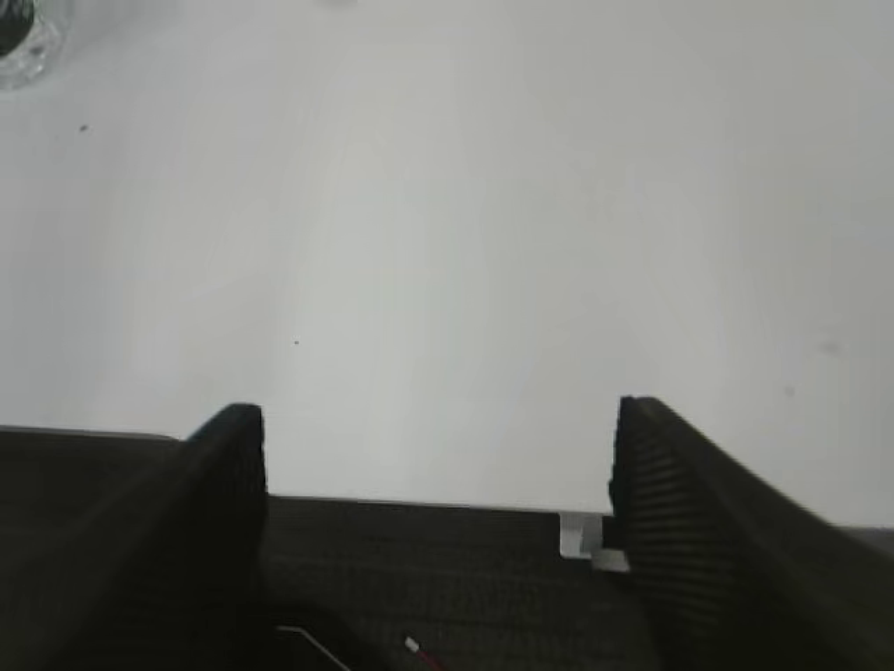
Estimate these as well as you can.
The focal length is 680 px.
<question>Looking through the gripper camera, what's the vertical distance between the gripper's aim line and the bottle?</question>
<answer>5.9cm up.</answer>
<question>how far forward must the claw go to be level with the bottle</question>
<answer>31.6cm.</answer>
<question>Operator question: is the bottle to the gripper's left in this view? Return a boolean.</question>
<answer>True</answer>
